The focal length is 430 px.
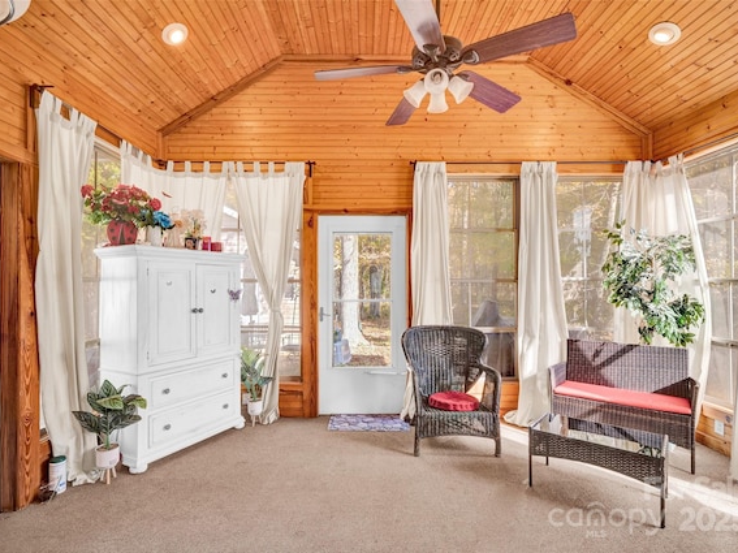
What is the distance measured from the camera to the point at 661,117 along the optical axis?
12.5 feet

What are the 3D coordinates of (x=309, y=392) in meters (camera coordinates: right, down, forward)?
(-0.57, 1.10, 4.04)

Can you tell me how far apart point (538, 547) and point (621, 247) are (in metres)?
2.38

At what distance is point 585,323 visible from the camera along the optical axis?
4118mm

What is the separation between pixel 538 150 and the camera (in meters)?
4.09

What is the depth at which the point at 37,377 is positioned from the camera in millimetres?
2510

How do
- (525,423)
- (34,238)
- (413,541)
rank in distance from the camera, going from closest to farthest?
1. (413,541)
2. (34,238)
3. (525,423)

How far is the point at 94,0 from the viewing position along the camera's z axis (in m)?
2.54

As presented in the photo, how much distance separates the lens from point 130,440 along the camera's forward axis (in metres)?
2.80

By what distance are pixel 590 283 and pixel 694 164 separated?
1268 mm

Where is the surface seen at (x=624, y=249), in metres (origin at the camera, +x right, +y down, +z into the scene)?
(2.03, -0.22, 3.43)

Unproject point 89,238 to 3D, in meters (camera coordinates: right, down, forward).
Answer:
(-2.07, -0.28, 3.12)

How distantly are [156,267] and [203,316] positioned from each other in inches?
21.1

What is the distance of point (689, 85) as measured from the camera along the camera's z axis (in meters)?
3.31

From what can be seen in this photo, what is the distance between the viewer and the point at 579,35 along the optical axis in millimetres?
3425

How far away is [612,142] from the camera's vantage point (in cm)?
409

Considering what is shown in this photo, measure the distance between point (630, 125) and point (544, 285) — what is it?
1.72 metres

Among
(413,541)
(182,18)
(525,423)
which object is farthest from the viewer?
(525,423)

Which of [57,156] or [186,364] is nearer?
[57,156]

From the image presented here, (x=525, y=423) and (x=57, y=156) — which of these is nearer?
(x=57, y=156)

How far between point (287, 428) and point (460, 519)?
73.0 inches

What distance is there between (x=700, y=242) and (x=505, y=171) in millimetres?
1672

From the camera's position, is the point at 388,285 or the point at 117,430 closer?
the point at 117,430
